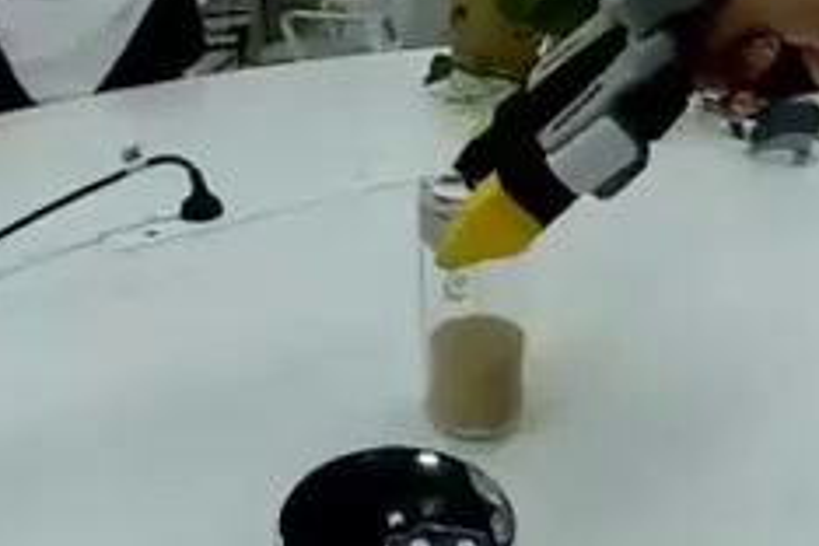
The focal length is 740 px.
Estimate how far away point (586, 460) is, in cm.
36.1
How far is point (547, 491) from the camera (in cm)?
34.0
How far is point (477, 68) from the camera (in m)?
1.090
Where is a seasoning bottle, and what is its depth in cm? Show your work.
Location: (470, 306)
Edge pixels: (421, 309), (522, 306)
Apparent size = √((522 − 421)² + (309 − 306)²) = 101 px
True size ≈ 4.8 cm
Distance = focal length × true size / apparent size = 740 × 4.8 / 101 = 35.2 cm
